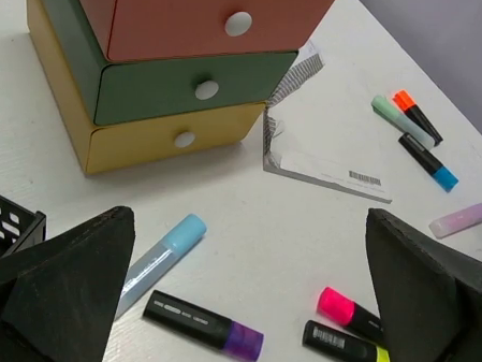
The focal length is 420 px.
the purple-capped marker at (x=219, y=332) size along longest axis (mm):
104
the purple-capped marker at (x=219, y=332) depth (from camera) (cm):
35.4
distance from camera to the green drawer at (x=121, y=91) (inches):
12.6
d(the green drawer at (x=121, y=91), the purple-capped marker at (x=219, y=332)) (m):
0.211
